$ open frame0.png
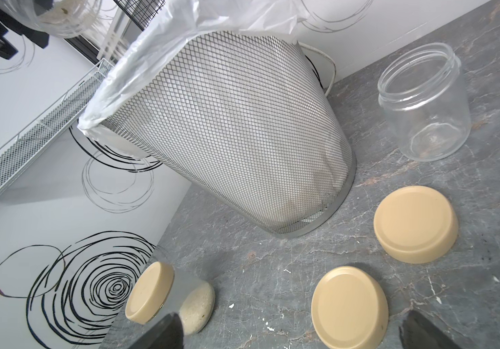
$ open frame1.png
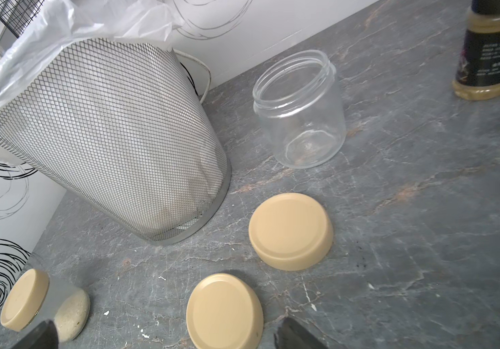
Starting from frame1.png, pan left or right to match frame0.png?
left

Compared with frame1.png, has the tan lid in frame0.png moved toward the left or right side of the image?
right

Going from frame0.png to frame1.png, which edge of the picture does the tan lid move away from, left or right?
right

